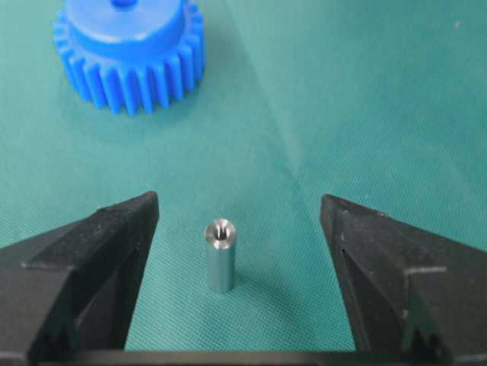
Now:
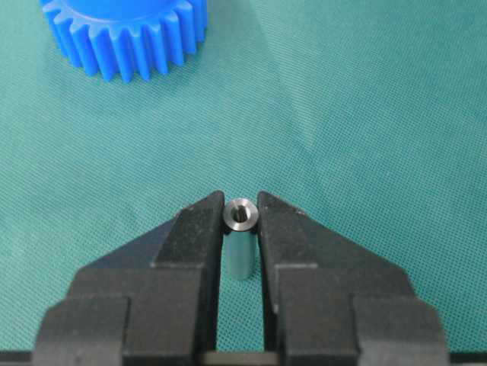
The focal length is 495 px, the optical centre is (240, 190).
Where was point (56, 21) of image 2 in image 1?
[71, 61]
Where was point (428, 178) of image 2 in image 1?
[403, 200]
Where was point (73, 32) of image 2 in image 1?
[85, 70]
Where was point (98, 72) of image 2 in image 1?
[106, 106]
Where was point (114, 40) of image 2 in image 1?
[122, 77]
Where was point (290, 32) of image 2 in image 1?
[280, 71]
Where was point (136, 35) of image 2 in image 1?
[142, 73]
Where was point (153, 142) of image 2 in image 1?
[154, 167]
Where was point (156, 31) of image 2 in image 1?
[159, 70]
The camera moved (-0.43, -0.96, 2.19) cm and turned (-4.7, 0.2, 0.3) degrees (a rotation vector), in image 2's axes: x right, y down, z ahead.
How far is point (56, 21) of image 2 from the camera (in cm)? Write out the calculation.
Match in image 1: (71, 61)
Lens distortion: small
Without the rotation = (71, 61) rotated by (4.7, -0.2, -0.3) degrees = (64, 17)
Shift in x = 64 - 56 = 8 px, too small to triangulate
Depth: about 22.0 cm
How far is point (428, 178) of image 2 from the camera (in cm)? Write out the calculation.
Match in image 1: (403, 200)
Lens distortion: small
Without the rotation = (403, 200) rotated by (4.7, -0.2, -0.3) degrees = (401, 159)
Shift in x = 401 - 428 = -27 px
Pixels from centre = 401 - 240 = 161 px
Depth = (focal length * move right - pixels from centre * move ahead) / shift = (495 * (-0.43) - 161 * 2.19) / (-27) = (-212.85 - 352.59) / (-27) = -565.44 / (-27) = 20.9 cm
